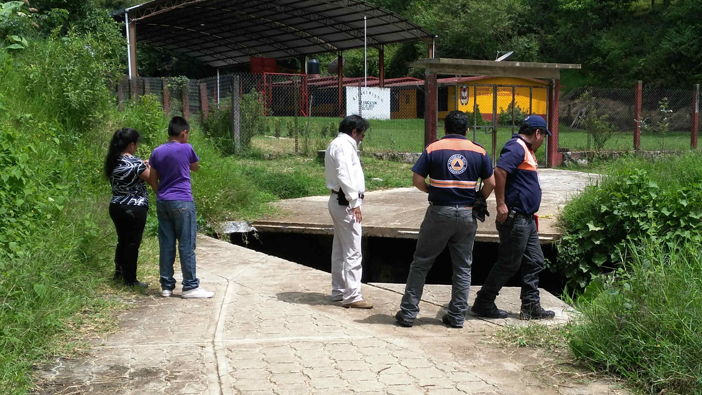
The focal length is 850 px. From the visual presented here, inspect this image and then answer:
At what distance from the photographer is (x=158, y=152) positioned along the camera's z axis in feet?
25.6

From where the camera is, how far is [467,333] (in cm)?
667

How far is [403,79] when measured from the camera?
140ft

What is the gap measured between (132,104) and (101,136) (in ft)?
6.04

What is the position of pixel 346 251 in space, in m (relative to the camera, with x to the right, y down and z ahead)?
(-0.04, 0.48, 7.55)

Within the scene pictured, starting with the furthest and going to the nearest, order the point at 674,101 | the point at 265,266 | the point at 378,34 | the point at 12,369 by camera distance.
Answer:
the point at 378,34 > the point at 674,101 > the point at 265,266 > the point at 12,369

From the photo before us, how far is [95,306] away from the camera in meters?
7.13

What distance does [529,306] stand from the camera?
7256 millimetres

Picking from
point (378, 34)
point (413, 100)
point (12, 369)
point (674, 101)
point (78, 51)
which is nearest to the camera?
point (12, 369)

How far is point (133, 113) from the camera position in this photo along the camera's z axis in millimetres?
13349

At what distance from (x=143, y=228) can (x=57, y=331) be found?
6.56 feet

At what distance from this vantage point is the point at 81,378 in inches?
214

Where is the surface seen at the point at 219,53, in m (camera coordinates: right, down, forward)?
(-7.01, -7.74, 47.32)

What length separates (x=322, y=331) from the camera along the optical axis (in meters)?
6.60

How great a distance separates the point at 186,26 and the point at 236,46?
565cm

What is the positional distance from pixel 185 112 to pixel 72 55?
27.6ft

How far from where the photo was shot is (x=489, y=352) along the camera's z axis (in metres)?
6.06

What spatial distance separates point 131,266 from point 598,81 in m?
43.6

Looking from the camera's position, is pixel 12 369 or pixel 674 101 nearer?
pixel 12 369

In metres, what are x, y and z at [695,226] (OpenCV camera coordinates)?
(3.79, 0.31, 9.07)

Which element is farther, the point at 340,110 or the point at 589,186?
the point at 340,110

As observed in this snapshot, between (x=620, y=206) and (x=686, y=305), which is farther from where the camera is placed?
(x=620, y=206)

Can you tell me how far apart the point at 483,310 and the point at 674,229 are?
10.3 feet
